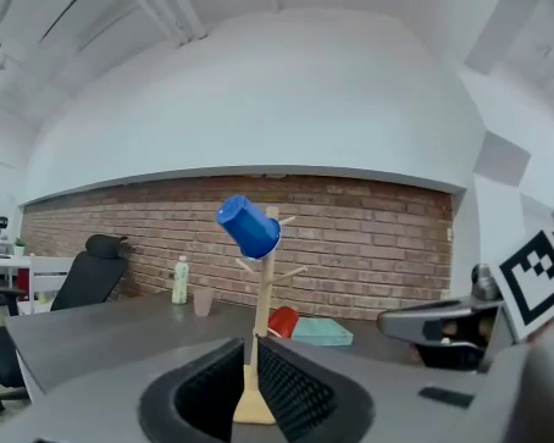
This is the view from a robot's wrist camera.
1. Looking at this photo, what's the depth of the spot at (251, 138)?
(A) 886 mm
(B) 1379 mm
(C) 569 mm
(A) 886 mm
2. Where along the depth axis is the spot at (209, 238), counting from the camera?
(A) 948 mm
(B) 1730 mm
(A) 948 mm
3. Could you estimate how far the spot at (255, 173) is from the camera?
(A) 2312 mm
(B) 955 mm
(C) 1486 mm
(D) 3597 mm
(B) 955 mm
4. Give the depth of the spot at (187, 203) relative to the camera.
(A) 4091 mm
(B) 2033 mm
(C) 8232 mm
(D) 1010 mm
(D) 1010 mm
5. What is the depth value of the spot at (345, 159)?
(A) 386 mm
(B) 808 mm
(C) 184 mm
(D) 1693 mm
(B) 808 mm
